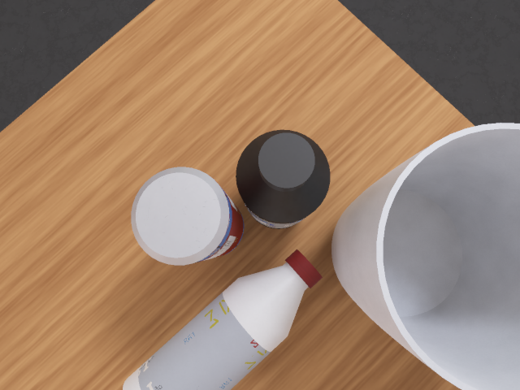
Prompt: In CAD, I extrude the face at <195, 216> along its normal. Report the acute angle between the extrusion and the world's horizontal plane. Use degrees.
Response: 90

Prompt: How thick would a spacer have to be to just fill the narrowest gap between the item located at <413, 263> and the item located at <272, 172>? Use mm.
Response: 22

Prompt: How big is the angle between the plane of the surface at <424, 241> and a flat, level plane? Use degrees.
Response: 0

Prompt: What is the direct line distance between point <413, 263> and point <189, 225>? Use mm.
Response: 212

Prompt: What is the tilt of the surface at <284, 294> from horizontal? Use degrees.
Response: 27

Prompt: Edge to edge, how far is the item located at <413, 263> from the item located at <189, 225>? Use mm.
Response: 72

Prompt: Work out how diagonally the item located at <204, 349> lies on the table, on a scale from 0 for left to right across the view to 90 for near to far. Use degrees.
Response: 42

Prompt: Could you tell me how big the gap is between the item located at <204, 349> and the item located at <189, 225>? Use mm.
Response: 22

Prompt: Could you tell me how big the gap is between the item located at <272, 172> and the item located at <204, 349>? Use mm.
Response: 19

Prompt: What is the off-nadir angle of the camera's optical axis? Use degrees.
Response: 8

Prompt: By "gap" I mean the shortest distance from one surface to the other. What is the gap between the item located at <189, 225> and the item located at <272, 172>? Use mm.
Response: 7

